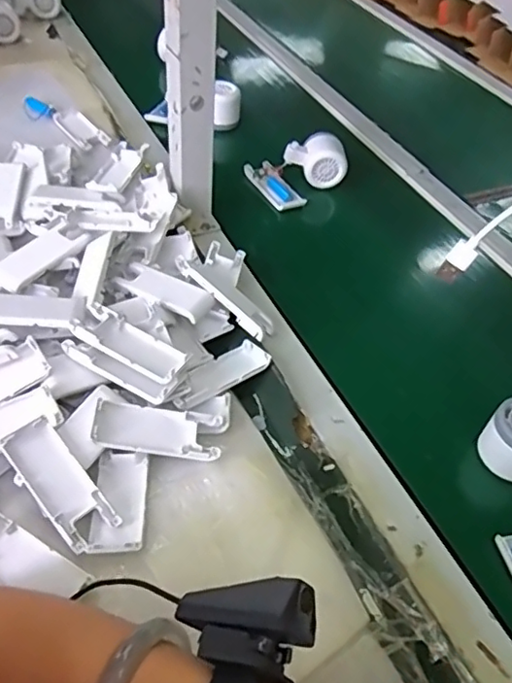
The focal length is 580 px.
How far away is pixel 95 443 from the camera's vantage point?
1.494ft

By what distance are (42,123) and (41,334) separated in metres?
0.462

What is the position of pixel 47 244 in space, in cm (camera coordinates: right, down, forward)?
(-21.0, -9.8, 58.8)

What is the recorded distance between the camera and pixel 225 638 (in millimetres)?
277

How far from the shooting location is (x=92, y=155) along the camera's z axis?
2.575ft

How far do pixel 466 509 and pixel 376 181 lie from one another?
471 mm

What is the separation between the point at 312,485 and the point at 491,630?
166 mm

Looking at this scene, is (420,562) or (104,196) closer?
(420,562)

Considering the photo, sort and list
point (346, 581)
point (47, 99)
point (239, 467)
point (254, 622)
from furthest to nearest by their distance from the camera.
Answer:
point (47, 99)
point (239, 467)
point (346, 581)
point (254, 622)

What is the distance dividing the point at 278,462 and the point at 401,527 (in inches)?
4.40

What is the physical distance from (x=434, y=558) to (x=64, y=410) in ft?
1.053

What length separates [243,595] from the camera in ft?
0.964

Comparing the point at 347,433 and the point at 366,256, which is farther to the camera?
the point at 366,256

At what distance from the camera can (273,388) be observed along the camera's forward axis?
53.4cm

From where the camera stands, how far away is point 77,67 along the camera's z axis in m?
0.953

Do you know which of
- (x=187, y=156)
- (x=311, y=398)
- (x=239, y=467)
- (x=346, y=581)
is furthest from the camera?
(x=187, y=156)

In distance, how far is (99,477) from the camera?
453 mm

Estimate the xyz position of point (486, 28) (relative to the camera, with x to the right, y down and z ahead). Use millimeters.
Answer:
(472, -641, 1194)

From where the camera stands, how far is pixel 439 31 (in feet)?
4.154

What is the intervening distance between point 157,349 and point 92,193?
253 millimetres

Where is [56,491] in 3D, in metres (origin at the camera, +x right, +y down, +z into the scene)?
(-0.148, 0.112, 0.430)

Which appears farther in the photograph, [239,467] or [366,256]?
[366,256]

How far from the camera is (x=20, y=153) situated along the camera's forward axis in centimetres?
72.5
